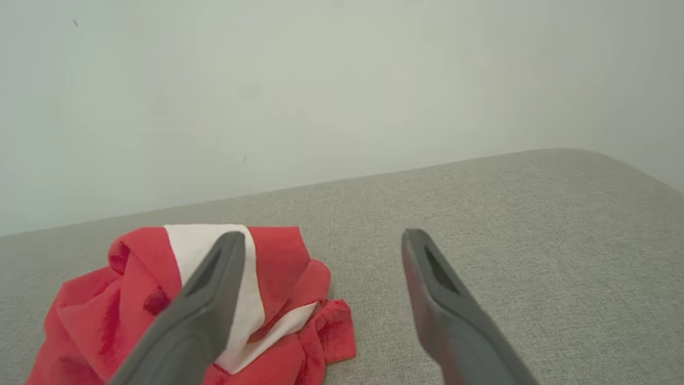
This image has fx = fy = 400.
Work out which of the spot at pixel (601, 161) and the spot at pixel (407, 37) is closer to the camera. The spot at pixel (601, 161) is in front.
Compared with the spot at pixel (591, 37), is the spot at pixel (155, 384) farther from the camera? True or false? false
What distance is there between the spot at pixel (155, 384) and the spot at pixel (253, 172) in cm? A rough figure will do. Best guess: 64 centimetres.
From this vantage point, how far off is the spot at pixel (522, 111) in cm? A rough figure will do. 67 centimetres or so.
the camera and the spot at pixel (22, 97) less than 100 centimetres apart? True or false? true
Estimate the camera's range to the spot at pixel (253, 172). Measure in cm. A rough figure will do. Approximately 69 centimetres.
